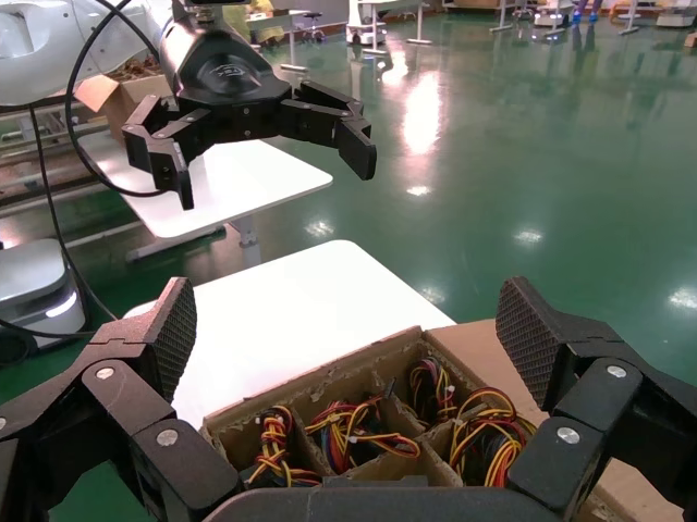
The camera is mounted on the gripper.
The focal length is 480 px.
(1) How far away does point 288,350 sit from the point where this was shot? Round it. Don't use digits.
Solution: Eighty-one centimetres.
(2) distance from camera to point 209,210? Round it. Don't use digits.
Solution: One hundred thirty-two centimetres.
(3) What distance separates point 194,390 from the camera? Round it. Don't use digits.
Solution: Seventy-three centimetres.
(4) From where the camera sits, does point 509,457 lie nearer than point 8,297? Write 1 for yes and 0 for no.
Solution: 1
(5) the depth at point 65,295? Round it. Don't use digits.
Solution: One hundred sixty-four centimetres.
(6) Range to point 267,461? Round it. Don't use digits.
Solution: Thirty-seven centimetres.
